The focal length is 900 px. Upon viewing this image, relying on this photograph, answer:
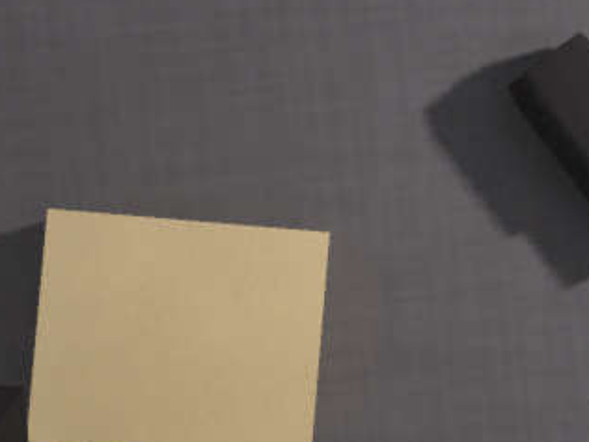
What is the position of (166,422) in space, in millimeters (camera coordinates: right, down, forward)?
(-24, 38, 169)

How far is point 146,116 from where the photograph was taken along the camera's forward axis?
0.193 metres

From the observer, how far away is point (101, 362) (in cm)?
16.9

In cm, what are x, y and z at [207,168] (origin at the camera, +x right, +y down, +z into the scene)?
(-1.9, -1.1, 19.3)

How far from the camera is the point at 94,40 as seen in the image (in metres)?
0.193

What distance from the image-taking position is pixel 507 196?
194 millimetres

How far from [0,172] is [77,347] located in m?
0.047

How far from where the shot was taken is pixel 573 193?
195 mm

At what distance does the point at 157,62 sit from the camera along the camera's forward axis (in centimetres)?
19.4

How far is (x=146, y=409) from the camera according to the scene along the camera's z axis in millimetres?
169

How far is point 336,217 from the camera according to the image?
0.194 m
